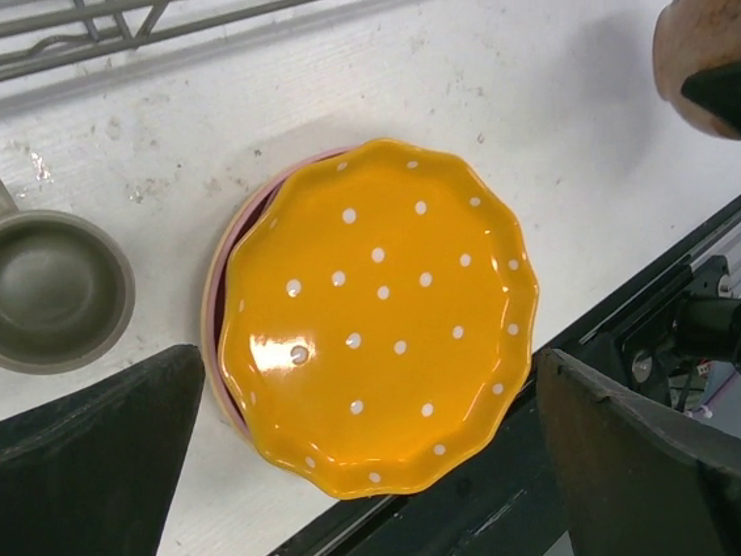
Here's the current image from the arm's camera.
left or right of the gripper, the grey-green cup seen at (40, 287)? Pretty sure it's left.
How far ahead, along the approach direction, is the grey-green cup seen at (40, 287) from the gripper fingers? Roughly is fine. The grey-green cup seen at (40, 287) is 0.09 meters ahead.
